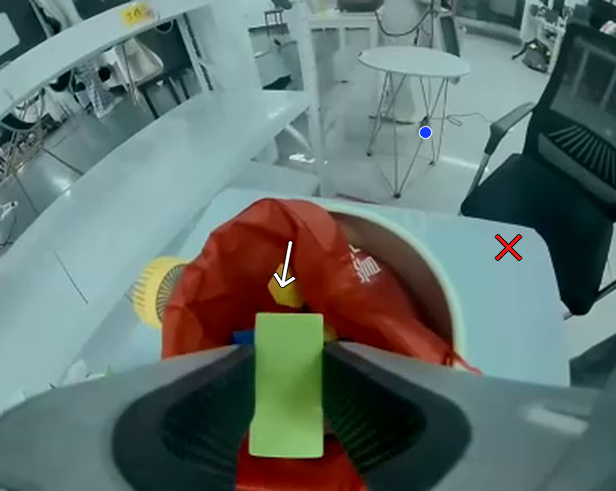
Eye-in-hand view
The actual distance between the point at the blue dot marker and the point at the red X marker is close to 157.4 cm.
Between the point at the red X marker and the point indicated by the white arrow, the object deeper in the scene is the point at the red X marker.
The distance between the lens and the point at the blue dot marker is 157.5 cm.
